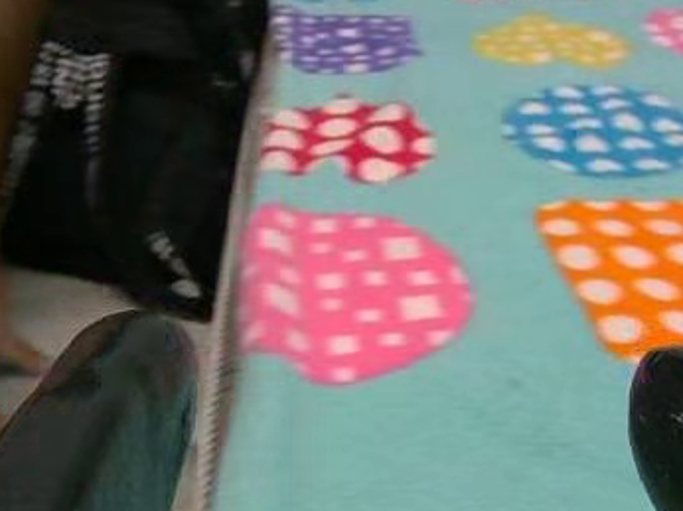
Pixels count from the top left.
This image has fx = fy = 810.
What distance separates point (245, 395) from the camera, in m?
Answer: 0.317 m
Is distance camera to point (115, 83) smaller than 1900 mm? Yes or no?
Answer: yes
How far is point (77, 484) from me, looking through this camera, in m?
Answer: 0.064 m
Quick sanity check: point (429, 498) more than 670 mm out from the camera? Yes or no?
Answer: no
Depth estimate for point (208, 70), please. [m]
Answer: 1.010 m
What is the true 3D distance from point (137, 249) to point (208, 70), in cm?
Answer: 24.1 cm
